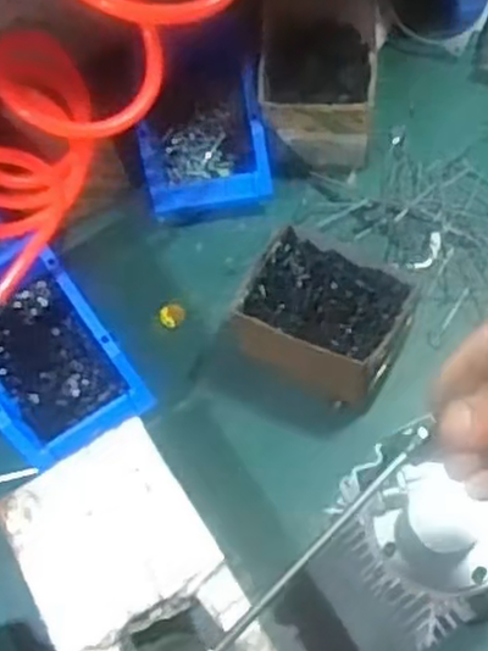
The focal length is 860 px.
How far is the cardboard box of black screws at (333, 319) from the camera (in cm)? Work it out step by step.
Edge pixels: (246, 279), (397, 354)
Real size ≈ 14.9 cm
Size in the image = √((397 − 246)² + (354 − 279)²) = 169 px
Distance from the camera = focal length × real size ÷ size in the image = 860 × 14.9 ÷ 169 = 75.8 cm
